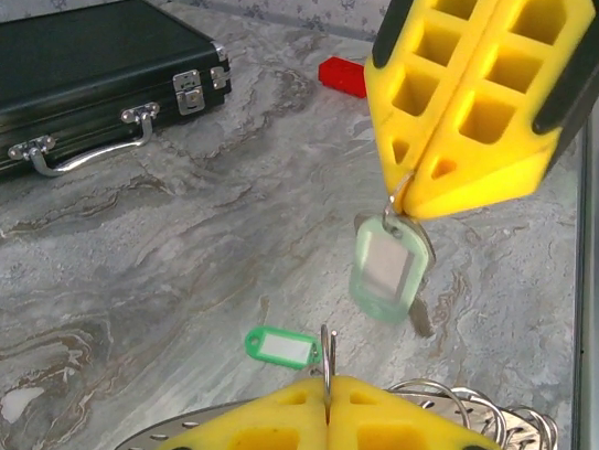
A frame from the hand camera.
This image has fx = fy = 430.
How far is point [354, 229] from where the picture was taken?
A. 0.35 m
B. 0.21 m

A

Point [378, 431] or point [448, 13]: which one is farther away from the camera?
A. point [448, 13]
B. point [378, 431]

A

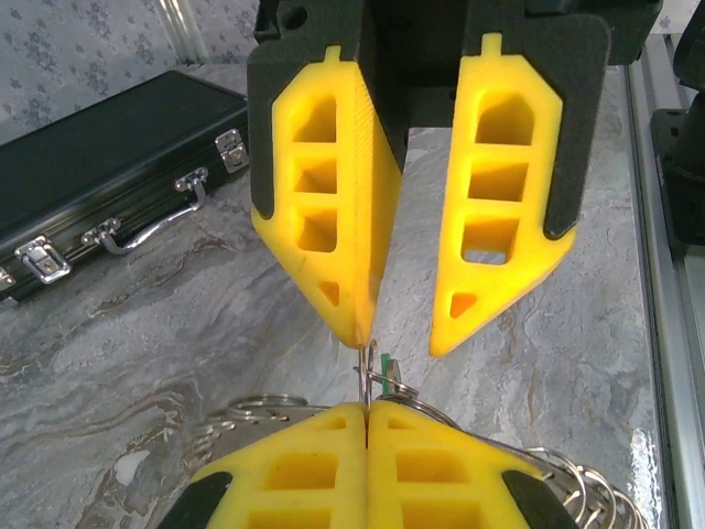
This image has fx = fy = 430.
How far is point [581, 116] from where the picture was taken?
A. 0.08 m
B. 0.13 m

A

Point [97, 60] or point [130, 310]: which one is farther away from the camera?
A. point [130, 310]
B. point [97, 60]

B

